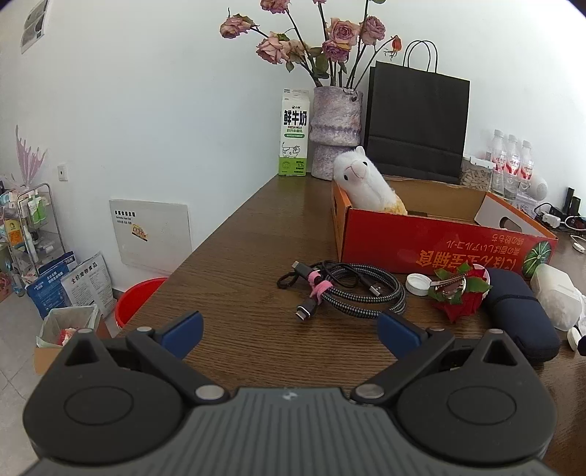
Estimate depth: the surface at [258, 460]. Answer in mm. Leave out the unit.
38
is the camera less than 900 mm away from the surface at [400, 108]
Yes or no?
Yes
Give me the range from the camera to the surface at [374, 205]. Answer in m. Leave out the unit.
0.305
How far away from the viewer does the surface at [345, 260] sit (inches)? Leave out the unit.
11.5
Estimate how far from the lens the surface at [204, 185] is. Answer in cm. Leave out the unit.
88.1
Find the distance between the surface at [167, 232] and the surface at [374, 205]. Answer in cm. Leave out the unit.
89.9
